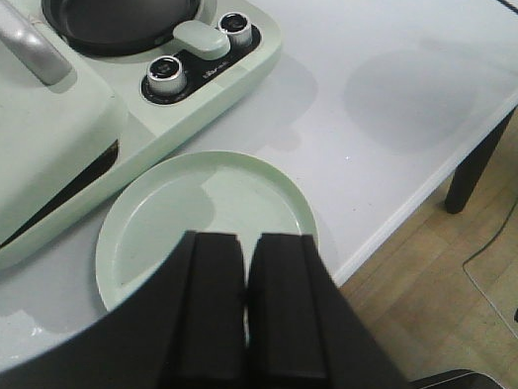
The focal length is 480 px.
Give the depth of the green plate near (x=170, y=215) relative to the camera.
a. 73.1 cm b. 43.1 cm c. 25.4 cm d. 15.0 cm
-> b. 43.1 cm
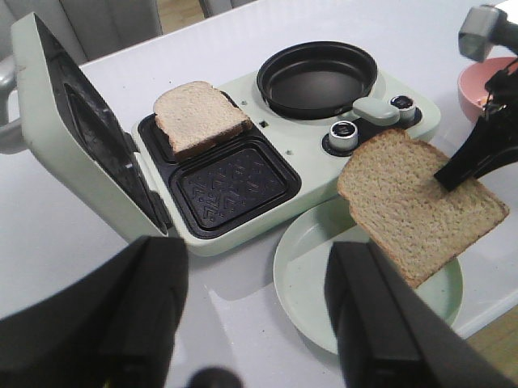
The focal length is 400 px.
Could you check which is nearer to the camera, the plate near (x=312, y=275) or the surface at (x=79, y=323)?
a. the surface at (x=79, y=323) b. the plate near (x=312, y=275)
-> a. the surface at (x=79, y=323)
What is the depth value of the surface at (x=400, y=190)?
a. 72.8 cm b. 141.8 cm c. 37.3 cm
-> c. 37.3 cm
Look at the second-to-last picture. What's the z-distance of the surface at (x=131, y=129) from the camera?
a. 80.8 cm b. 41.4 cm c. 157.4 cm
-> b. 41.4 cm
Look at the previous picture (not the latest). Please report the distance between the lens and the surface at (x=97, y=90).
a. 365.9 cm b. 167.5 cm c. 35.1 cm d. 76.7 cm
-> c. 35.1 cm
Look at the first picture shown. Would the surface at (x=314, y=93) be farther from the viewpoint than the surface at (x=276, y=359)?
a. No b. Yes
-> b. Yes
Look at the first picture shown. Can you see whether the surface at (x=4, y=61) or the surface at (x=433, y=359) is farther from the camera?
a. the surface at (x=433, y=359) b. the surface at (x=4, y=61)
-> a. the surface at (x=433, y=359)
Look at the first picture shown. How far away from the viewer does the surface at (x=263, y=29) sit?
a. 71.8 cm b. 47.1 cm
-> b. 47.1 cm
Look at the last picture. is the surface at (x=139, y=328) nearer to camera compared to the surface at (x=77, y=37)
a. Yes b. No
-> a. Yes
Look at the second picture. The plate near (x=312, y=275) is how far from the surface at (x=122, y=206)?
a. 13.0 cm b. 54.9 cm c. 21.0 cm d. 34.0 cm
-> c. 21.0 cm
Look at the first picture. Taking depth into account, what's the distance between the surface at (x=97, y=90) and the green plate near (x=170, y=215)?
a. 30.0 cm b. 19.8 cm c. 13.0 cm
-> c. 13.0 cm
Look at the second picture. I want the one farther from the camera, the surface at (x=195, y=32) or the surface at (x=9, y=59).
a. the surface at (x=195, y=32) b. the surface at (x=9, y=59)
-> a. the surface at (x=195, y=32)
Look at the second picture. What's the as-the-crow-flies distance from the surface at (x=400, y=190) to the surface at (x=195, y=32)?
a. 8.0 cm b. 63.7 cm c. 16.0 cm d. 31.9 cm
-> b. 63.7 cm
